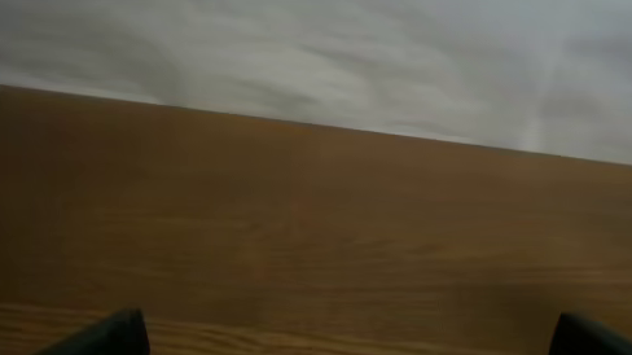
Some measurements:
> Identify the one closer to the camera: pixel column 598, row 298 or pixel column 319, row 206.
pixel column 598, row 298
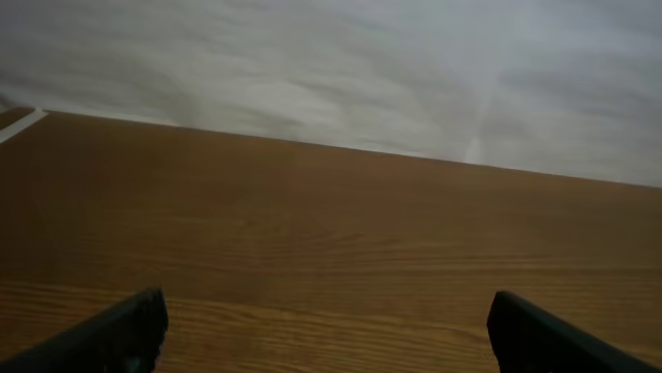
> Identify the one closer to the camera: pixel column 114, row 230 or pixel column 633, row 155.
pixel column 114, row 230
